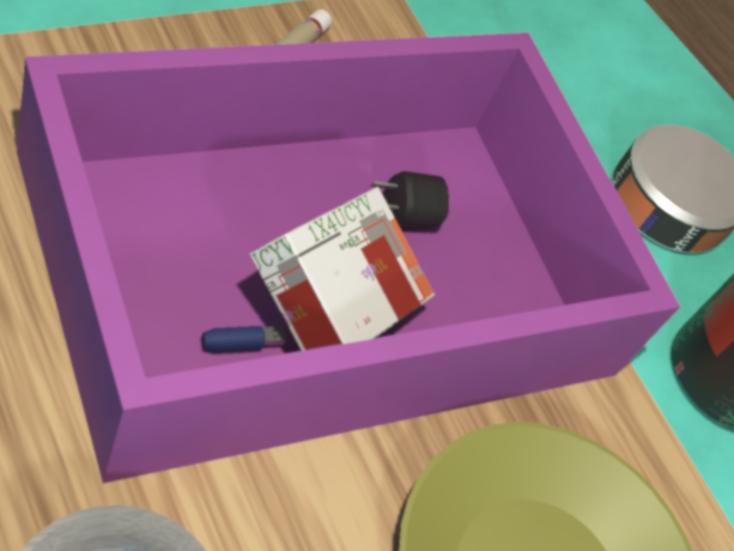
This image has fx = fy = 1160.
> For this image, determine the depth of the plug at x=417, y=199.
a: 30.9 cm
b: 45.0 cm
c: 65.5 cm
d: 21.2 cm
c
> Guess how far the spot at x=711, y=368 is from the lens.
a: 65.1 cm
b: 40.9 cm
a
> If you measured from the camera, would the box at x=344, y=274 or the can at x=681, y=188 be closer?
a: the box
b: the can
a
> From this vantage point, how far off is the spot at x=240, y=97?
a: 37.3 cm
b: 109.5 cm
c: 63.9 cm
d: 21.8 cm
c
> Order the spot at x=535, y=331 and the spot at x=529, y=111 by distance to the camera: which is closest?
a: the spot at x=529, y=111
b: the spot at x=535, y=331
b
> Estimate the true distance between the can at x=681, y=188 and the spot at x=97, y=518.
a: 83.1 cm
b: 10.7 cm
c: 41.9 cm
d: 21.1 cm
c
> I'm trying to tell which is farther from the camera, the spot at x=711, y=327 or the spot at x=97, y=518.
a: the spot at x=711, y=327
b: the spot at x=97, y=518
a
